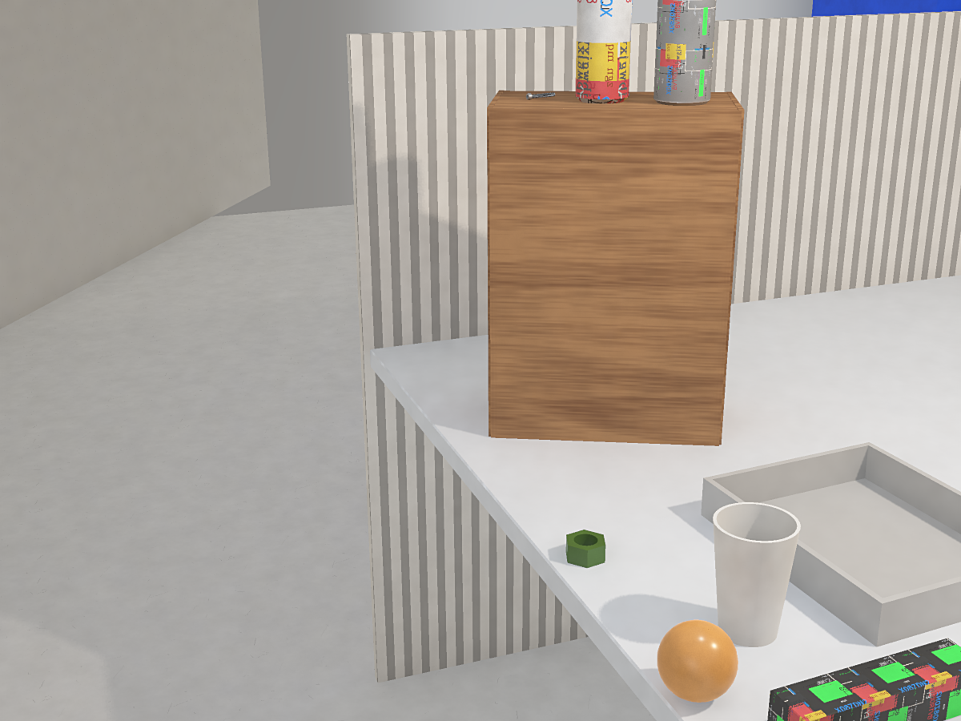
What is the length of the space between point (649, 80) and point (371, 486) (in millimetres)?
773

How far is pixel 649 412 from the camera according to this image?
1467 millimetres

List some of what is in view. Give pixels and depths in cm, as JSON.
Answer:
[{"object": "nut", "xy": [585, 549], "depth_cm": 119.1}, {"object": "tray", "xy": [862, 536], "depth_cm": 124.8}]

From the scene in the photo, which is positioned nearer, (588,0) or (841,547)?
(841,547)

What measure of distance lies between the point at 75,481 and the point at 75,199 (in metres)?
1.744

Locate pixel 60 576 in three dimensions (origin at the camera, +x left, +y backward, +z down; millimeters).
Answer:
(837, -2363, 430)

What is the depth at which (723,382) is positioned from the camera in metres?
1.447

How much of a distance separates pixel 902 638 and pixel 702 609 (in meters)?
0.179

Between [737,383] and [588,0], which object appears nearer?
[588,0]

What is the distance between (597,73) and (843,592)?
64.5 centimetres

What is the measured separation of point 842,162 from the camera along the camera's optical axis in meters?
2.009

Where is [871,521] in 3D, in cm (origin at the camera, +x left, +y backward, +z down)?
(-42.2, -127.9, 17.3)

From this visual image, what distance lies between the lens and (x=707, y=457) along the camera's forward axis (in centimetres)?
144.3

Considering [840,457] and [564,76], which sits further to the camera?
[564,76]

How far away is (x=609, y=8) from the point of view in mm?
1346

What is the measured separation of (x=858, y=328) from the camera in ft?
6.229

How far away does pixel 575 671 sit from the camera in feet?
6.724

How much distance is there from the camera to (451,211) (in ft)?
5.879
